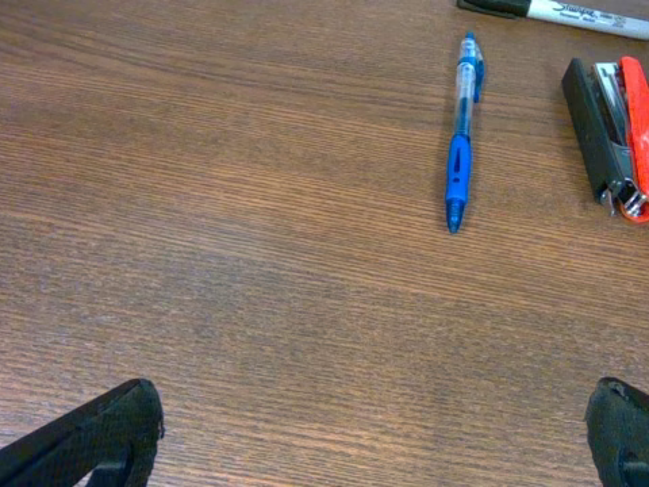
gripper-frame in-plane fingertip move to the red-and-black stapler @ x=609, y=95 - Right: 12.6 cm, up: 4.0 cm.
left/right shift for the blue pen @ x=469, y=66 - Right: 5.3 cm.
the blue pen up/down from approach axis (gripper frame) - Up: 5.3 cm.
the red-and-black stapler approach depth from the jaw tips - 18.1 cm.
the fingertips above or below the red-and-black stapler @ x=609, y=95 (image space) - Below.
